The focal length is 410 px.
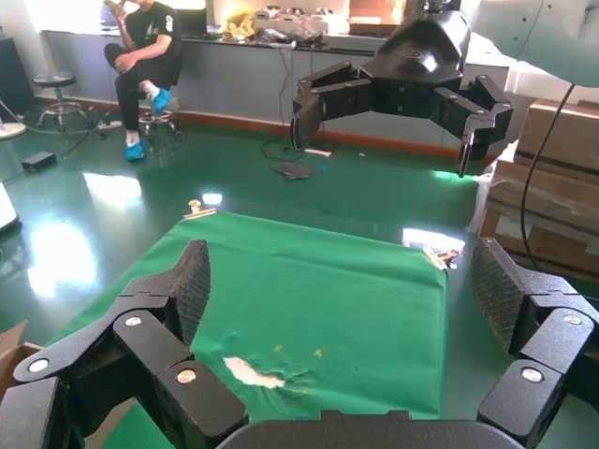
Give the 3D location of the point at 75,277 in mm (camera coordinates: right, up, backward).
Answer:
(-1062, -252, -1965)

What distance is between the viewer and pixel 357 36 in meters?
2.928

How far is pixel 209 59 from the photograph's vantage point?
3370 millimetres

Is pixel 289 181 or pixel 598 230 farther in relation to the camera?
pixel 289 181

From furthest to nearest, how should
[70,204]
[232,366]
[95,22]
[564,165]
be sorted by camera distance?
[95,22] > [70,204] > [564,165] > [232,366]

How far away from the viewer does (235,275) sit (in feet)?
2.558

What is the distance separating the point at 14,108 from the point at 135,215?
242.7cm

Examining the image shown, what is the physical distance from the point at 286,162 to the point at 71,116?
2.308 meters

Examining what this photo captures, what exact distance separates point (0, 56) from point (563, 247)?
4.467 metres

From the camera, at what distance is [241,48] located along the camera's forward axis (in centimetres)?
321.1

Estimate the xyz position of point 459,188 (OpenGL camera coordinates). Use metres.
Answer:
(1.054, 0.237, -2.646)

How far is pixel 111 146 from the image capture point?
328.9 cm

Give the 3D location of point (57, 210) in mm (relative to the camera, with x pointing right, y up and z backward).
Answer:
(-1438, 85, -2471)

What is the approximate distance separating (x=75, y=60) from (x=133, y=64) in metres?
1.477

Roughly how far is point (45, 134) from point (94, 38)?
36.55 inches

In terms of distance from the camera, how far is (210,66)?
11.156 ft

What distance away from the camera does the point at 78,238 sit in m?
2.227

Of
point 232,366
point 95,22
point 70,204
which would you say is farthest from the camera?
point 95,22

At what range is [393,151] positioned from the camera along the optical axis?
3183 millimetres

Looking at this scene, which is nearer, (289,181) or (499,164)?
(499,164)

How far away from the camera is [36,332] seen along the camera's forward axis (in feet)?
5.511

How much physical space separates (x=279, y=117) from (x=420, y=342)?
300.8 cm

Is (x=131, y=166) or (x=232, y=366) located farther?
(x=131, y=166)
